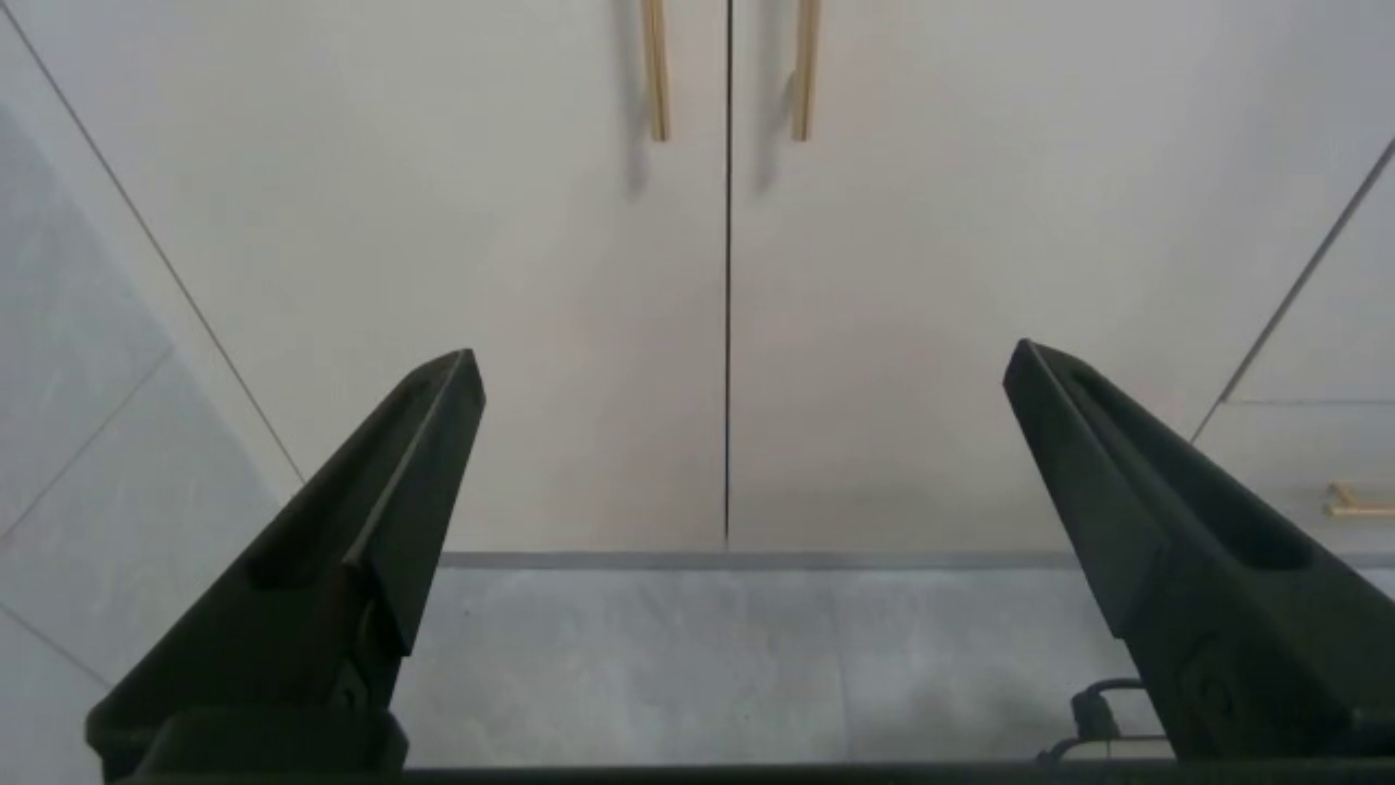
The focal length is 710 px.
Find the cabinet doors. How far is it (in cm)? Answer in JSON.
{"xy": [916, 306], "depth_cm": 48.0}
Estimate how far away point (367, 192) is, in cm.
41.9
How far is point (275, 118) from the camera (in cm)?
38.8
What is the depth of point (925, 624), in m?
0.737
